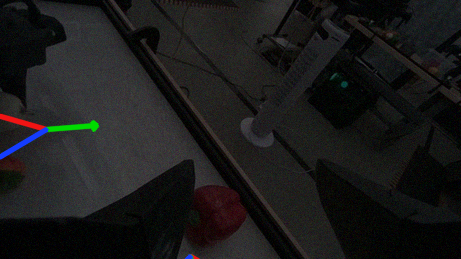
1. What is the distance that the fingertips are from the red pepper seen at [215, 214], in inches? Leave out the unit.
7.5
